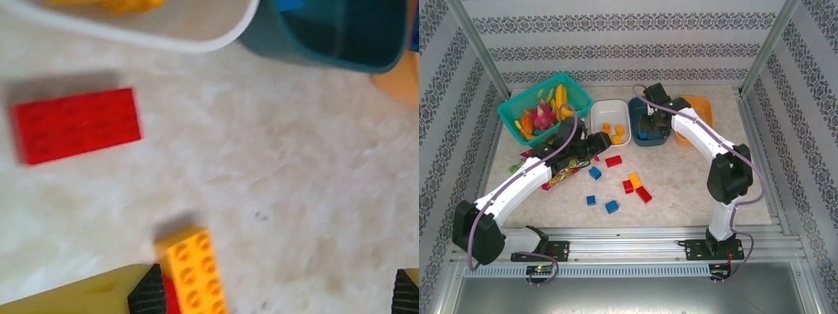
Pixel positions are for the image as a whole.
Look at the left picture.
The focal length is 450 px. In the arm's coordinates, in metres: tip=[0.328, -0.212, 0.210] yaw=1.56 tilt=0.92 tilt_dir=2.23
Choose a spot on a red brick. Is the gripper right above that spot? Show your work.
Red brick: pixel (75, 123)
Going straight down, the gripper lands at: (6, 207)
Offset right in the picture ≈ 0.026 m
Offset up in the picture ≈ 0.043 m
Picture right, in the arm's axes = (cos(yaw), sin(yaw)) = (cos(1.56), sin(1.56)) = (0.011, 1.000)
Picture up, in the arm's axes = (-sin(yaw), cos(yaw)) = (-1.000, 0.011)
Move = offset right × picture right + offset up × picture up = 0.026 × (0.011, 1.000) + 0.043 × (-1.000, 0.011) = (-0.043, 0.026) m
Target = tip + move = (0.328, -0.212) + (-0.043, 0.026) = (0.285, -0.186) m
Distance to move = √((-0.043)² + 0.026²) = 0.050 m
Lined up (within 0.02 m)? 0.050 ≥ 0.02, so no
